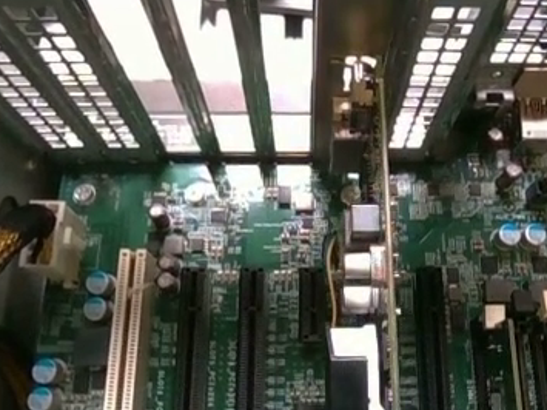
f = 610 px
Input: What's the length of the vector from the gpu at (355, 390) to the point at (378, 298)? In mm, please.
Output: 25
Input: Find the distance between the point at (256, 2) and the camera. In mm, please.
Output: 147
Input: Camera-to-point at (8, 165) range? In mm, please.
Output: 212
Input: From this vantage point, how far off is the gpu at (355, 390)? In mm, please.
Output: 144
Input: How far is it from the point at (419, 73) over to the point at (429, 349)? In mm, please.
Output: 94
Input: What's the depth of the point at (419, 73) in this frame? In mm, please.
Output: 169
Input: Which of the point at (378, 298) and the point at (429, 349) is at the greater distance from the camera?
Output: point at (429, 349)
